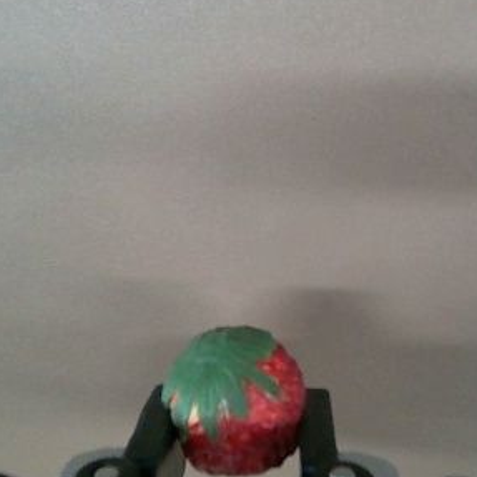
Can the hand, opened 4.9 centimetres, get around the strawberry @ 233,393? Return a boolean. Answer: true
